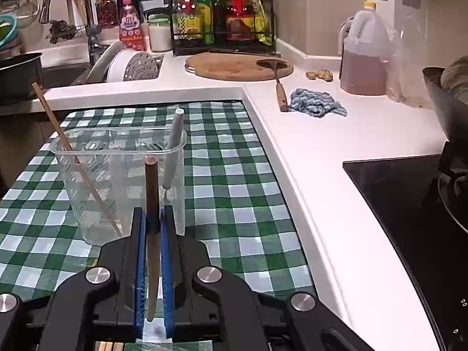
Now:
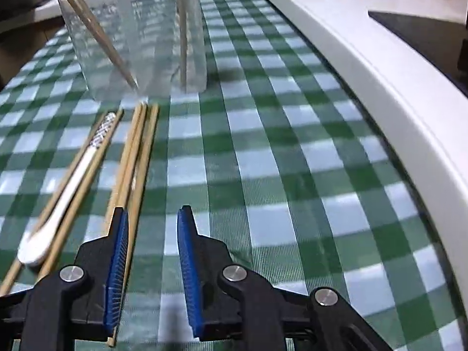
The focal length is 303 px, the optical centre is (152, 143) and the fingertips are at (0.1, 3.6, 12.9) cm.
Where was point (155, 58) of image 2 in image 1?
[139, 200]
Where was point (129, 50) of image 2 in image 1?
[113, 191]
